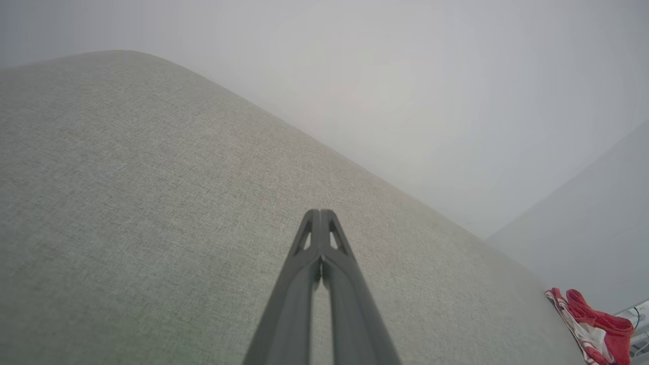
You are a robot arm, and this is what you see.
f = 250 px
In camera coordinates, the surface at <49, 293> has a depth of 128 mm.
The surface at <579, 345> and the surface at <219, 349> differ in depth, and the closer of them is the surface at <219, 349>.
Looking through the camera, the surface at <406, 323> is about 227 mm away.
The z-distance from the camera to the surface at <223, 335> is 157 mm.
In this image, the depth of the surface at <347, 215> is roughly 296 mm.
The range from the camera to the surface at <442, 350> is 225 mm.
